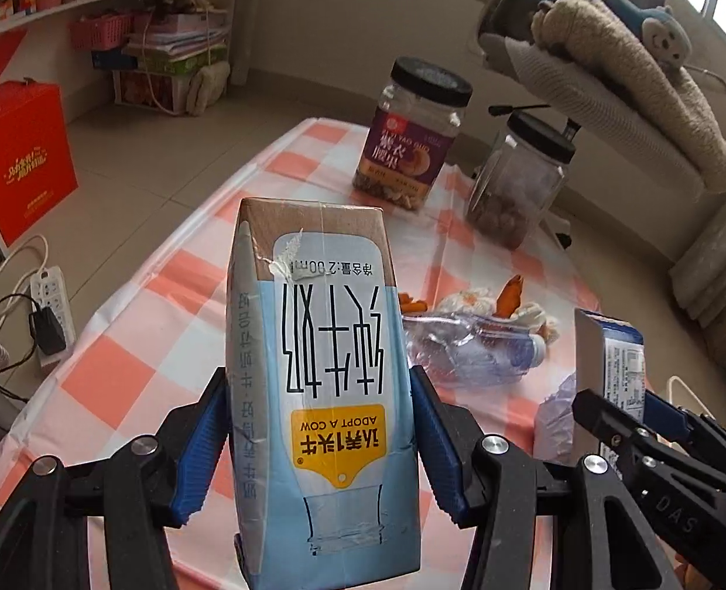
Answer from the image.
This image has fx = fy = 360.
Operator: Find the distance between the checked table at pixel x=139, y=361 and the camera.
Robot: roughly 22.9 cm
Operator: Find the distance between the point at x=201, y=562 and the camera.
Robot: roughly 15.9 cm
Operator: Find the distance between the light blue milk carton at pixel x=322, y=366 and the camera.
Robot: roughly 9.4 cm
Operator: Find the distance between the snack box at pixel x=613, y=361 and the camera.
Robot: roughly 15.8 cm
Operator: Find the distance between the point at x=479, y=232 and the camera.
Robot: roughly 45.1 cm
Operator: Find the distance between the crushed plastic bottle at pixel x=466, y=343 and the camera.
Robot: roughly 27.0 cm
